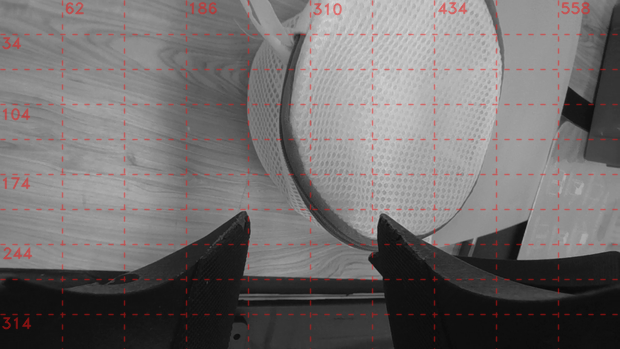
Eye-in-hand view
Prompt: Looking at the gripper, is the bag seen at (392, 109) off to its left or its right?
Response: right

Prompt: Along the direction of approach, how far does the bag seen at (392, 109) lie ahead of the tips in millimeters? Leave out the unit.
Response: 64

